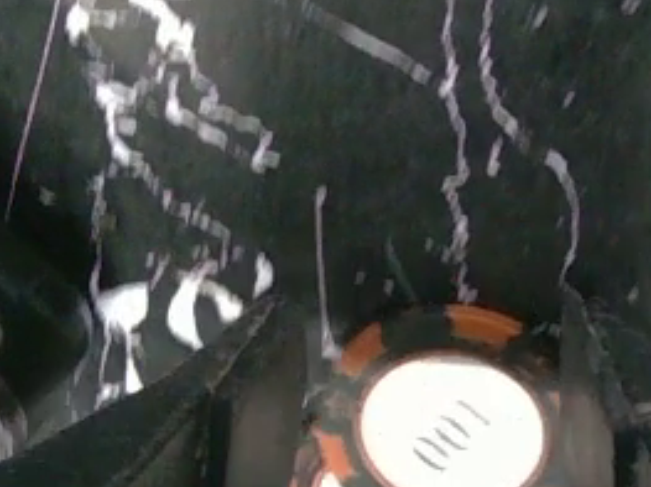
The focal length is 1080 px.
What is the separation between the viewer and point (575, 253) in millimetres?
143

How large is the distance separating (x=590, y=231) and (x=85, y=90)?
7.1cm

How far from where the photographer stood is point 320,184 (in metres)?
0.149

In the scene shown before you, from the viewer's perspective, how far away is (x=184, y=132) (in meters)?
0.151

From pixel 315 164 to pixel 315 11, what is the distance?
22mm

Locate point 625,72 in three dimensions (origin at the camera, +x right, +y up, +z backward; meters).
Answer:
(0.037, 0.021, -0.128)

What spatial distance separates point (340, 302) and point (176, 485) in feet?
0.239

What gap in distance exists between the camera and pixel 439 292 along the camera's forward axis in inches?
6.02

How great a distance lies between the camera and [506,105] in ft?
0.443

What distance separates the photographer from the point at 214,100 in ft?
0.482

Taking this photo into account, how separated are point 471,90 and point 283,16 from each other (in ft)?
0.084

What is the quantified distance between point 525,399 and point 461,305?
1.6cm

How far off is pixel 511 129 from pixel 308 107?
0.089 ft

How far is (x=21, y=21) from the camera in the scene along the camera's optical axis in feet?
0.489

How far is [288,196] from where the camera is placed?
151 mm

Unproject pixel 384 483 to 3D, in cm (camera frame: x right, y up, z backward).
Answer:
(1.0, -3.7, -16.7)

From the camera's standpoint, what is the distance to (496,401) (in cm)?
15.3

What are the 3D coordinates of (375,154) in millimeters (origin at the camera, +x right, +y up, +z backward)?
(7, 12, -144)
